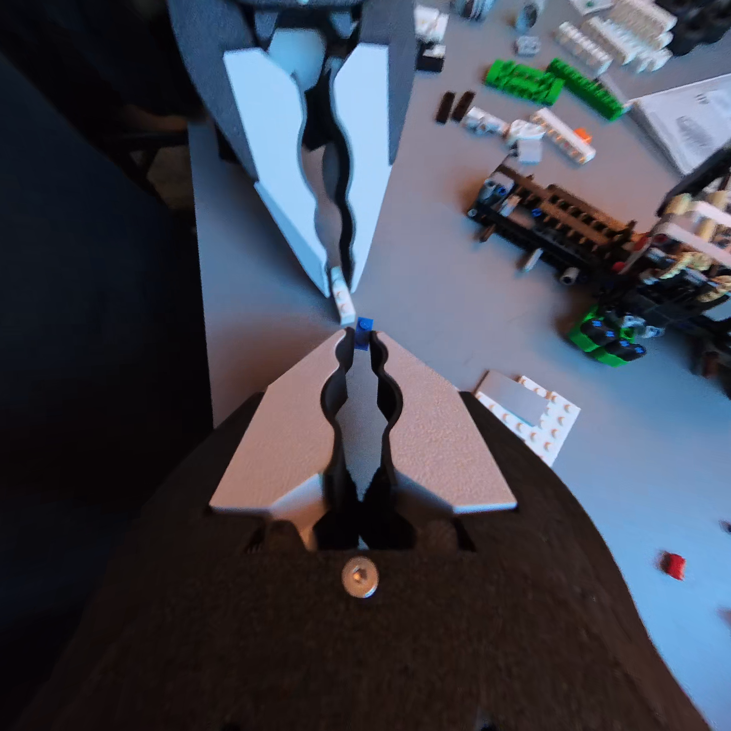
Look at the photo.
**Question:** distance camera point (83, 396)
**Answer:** approx. 14.9 centimetres

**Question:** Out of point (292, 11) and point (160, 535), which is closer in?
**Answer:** point (160, 535)

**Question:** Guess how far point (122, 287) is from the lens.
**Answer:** approx. 17.8 centimetres

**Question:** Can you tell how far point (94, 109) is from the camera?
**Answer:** approx. 24.3 centimetres

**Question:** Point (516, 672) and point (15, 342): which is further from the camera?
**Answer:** point (15, 342)

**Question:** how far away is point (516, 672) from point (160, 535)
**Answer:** approx. 6.3 centimetres

